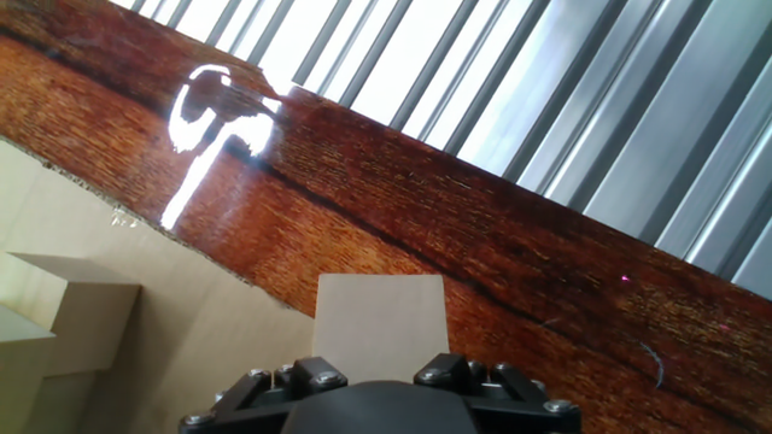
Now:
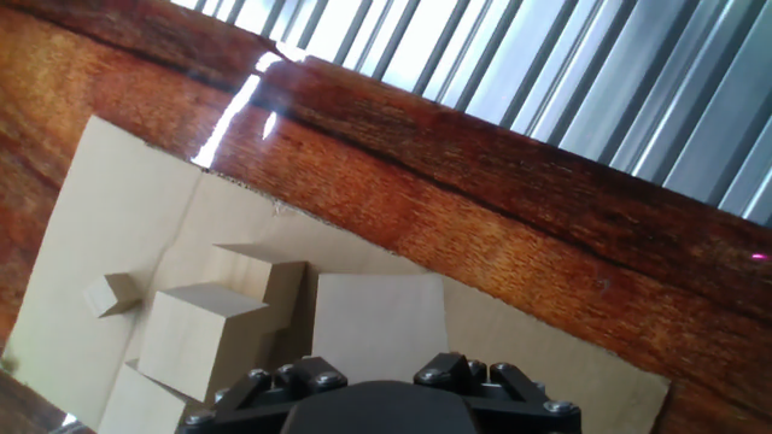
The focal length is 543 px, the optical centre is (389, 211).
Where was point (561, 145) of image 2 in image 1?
[460, 155]
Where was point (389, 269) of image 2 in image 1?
[238, 301]
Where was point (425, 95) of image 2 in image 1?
[305, 87]
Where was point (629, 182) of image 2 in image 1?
[539, 205]
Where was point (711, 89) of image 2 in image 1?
[650, 91]
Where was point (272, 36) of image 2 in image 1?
[141, 11]
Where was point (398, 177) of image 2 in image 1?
[264, 185]
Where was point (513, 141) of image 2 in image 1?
[403, 146]
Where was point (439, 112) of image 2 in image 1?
[320, 107]
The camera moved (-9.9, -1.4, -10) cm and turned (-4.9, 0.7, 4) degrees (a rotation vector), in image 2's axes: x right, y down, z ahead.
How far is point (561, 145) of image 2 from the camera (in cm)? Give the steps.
Same point in image 1: (460, 155)
Lens distortion: small
With the camera's turn undone = (460, 155) rotated by (4.9, -0.7, -4) degrees = (448, 103)
Disparity in x = 448 − 561 = -113 px
Pixels from centre = 448 − 389 = 59 px
Depth = (focal length × move right − pixels from centre × move ahead) / disparity = (543 × (-9.9) − 59 × (-10)) / (-113) = (-5375.7 − (-590)) / (-113) = -4785.7 / (-113) = 42.4 cm
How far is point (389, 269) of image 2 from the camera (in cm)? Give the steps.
Same point in image 1: (238, 301)
Lens distortion: small
With the camera's turn undone = (238, 301) rotated by (4.9, -0.7, -4) degrees = (238, 265)
Disparity in x = 238 − 389 = -151 px
Pixels from centre = 238 − 389 = -151 px
Depth = (focal length × move right − pixels from centre × move ahead) / disparity = (543 × (-9.9) − (-151) × (-10)) / (-151) = (-5375.7 − 1510) / (-151) = -6885.7 / (-151) = 45.6 cm
